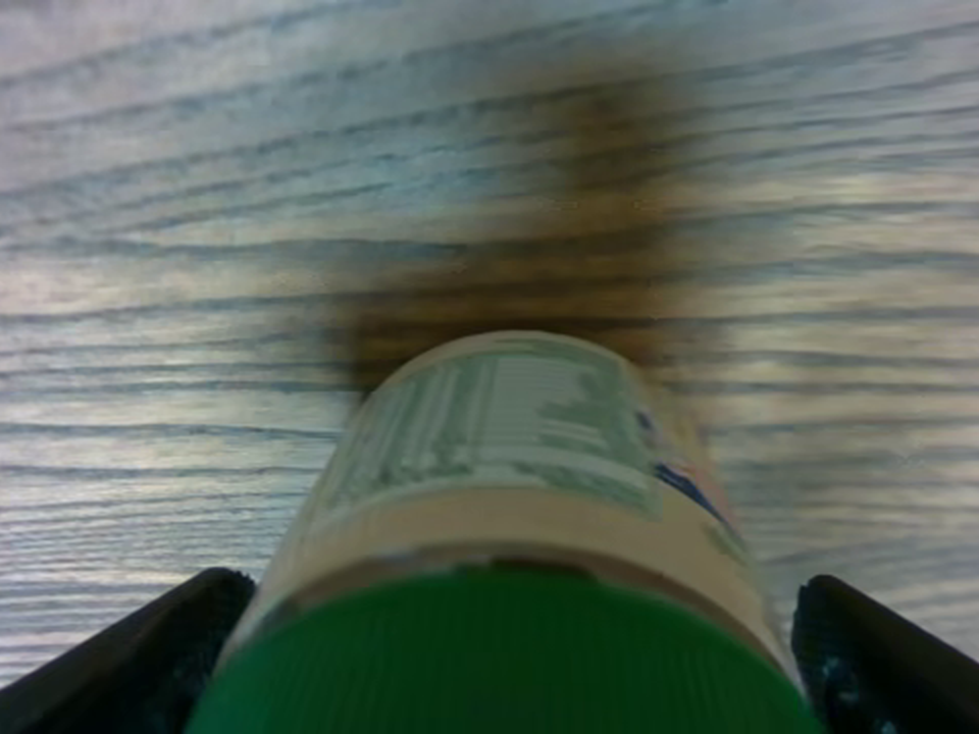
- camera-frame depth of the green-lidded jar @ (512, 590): 5.7 cm
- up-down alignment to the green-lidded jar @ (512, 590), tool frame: up by 3.0 cm
